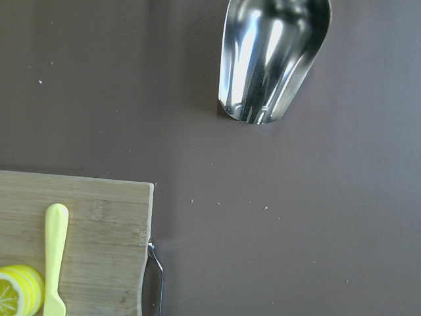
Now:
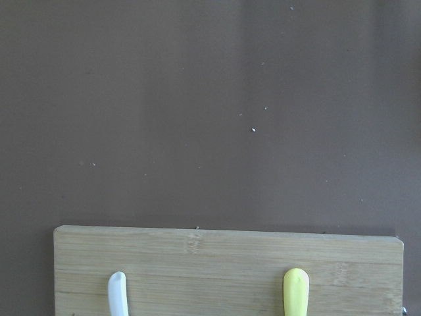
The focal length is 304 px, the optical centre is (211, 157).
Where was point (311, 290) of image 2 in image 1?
[71, 224]
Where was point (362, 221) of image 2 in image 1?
[128, 169]
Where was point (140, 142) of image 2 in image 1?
out of view
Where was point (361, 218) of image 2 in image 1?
[127, 166]
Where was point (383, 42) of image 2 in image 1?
[154, 16]
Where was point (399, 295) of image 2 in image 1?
[145, 230]
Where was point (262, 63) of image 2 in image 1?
[51, 23]
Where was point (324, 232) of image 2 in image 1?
[95, 177]
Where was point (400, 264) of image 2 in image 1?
[147, 204]
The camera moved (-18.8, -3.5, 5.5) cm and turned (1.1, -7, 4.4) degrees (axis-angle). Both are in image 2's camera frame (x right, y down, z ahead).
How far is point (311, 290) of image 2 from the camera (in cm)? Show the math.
Same point in image 1: (71, 224)
Lens distortion: small
With the camera's turn undone = (71, 224) rotated by (-1.1, 7, -4.4) degrees = (119, 236)
Disparity in x = 119 - 311 = -192 px
Pixels from centre = 119 - 211 = -92 px
Depth = (focal length * move right - pixels from centre * move ahead) / disparity = (304 * (-18.8) - (-92) * 5.5) / (-192) = (-5715.2 - (-506)) / (-192) = -5209.2 / (-192) = 27.1 cm
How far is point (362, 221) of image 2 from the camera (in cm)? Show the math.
Same point in image 1: (128, 169)
Lens distortion: small
With the camera's turn undone = (128, 169) rotated by (-1.1, 7, -4.4) degrees = (168, 179)
Disparity in x = 168 - 362 = -194 px
Pixels from centre = 168 - 211 = -43 px
Depth = (focal length * move right - pixels from centre * move ahead) / disparity = (304 * (-18.8) - (-43) * 5.5) / (-194) = (-5715.2 - (-236.5)) / (-194) = -5478.7 / (-194) = 28.2 cm
